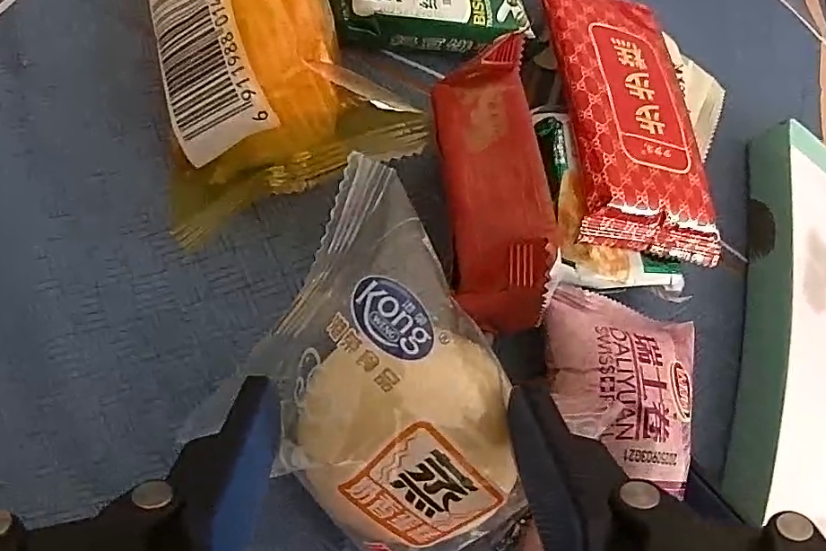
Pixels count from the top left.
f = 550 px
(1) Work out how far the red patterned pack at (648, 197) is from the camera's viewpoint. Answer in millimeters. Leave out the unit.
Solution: 155
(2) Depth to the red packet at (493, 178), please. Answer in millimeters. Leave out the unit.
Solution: 127
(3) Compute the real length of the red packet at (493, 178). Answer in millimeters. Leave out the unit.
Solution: 71
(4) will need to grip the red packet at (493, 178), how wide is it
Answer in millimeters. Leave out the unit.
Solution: 24
